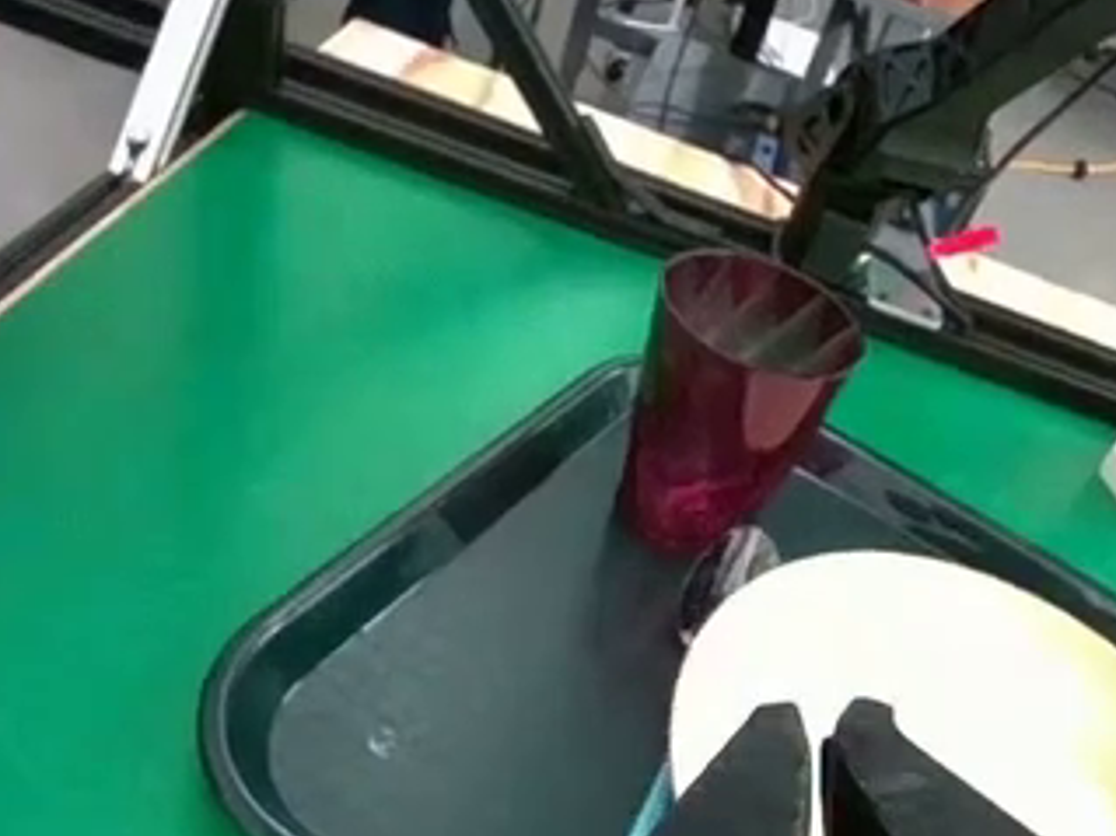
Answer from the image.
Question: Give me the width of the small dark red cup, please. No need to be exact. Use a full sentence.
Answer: Side to side, the width of the small dark red cup is about 75mm.

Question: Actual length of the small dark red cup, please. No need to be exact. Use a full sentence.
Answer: Measured end to end, the small dark red cup is approximately 125mm.

